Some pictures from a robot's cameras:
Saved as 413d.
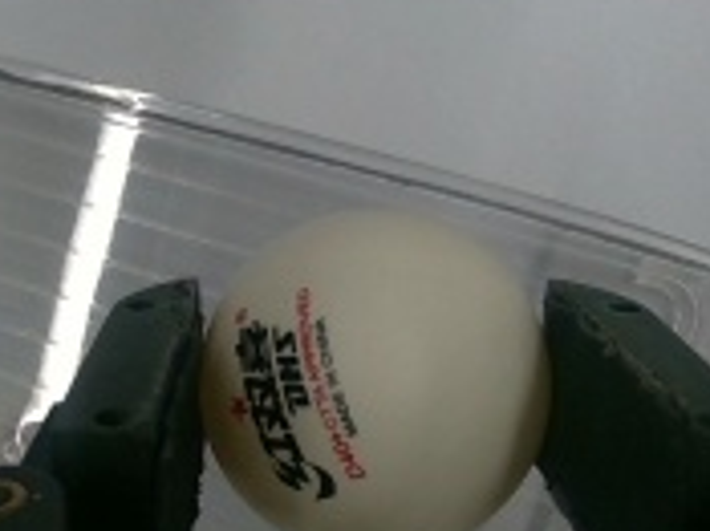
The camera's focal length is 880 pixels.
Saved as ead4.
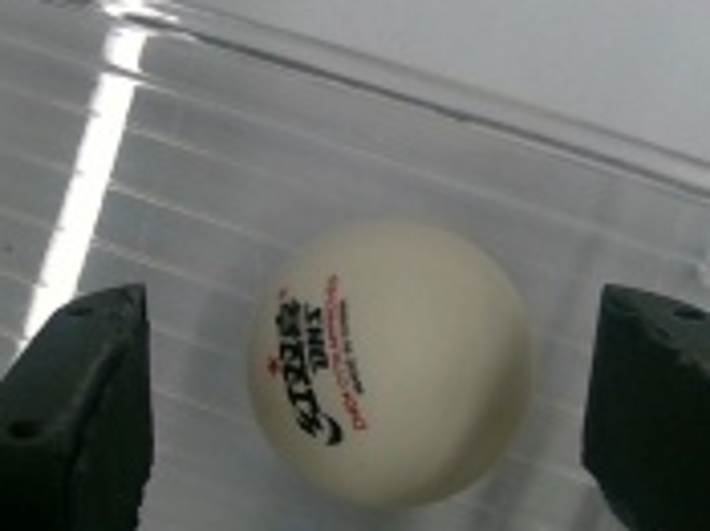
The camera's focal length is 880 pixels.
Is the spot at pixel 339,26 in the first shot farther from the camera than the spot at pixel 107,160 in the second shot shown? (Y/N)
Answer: Y
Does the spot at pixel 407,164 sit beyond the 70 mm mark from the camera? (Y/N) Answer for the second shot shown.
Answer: Y
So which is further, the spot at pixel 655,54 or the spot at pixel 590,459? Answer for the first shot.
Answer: spot at pixel 655,54
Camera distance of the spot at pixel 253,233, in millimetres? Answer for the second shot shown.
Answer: 156
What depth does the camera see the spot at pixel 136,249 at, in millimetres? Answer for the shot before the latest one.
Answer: 191
